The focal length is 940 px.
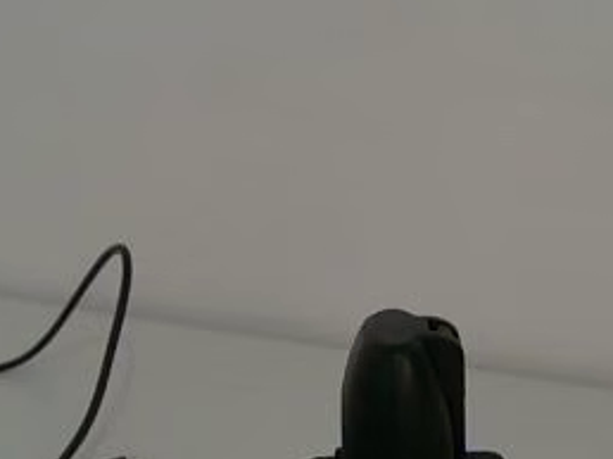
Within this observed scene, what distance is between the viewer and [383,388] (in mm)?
147

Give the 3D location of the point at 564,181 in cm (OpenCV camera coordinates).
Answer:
(14.0, -2.5, 50.0)

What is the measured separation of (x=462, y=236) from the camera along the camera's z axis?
0.53m

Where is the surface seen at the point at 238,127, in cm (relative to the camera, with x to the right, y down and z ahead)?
(-3.7, -5.7, 53.7)

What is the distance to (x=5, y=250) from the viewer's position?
0.62m

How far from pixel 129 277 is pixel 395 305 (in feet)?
0.54

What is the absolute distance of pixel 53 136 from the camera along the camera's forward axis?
22.58 inches

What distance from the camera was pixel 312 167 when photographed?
53.6 centimetres

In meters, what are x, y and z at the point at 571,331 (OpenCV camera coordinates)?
(0.155, 0.060, 0.535)

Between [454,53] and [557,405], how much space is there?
193 millimetres

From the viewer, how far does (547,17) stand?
468mm

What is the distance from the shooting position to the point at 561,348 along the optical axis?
1.774 feet

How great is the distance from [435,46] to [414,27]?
15mm

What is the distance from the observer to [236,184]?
1.816 ft

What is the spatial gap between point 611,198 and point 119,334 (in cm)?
29.6

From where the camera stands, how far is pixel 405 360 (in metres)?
0.15

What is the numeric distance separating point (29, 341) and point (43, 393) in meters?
0.06

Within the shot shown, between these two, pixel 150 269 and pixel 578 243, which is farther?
pixel 150 269

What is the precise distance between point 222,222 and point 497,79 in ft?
0.61
